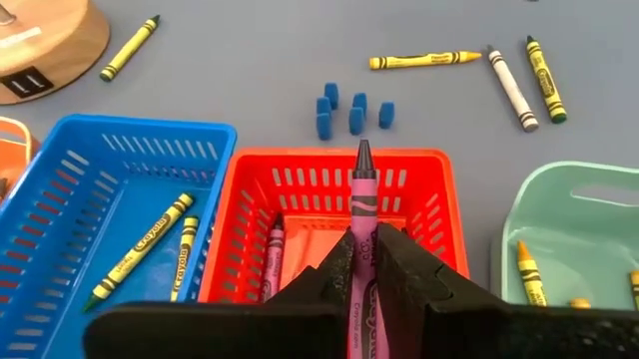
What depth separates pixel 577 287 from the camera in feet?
0.581

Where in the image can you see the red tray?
(299, 175)

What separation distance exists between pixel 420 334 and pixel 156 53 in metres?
0.334

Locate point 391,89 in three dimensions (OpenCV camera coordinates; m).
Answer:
(0.056, -0.076, 0.260)

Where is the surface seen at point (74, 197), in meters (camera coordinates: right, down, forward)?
(-0.153, 0.009, 0.198)

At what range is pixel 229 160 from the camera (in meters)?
0.171

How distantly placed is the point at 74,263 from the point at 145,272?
4.4 cm

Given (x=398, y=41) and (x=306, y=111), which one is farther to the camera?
(x=398, y=41)

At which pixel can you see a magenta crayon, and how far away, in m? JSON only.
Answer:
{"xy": [361, 203], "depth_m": 0.099}

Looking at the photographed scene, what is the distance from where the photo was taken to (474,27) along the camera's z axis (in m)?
0.286

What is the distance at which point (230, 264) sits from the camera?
0.516 feet

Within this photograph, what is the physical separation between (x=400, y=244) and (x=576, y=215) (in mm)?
149

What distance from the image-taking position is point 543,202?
17.2 cm

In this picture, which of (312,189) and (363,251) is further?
(312,189)

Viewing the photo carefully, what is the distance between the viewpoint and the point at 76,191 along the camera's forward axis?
198 millimetres

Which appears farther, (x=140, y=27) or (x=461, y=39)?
(x=140, y=27)

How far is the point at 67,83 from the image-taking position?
287 mm

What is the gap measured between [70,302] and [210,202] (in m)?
0.121

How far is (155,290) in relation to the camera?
194mm
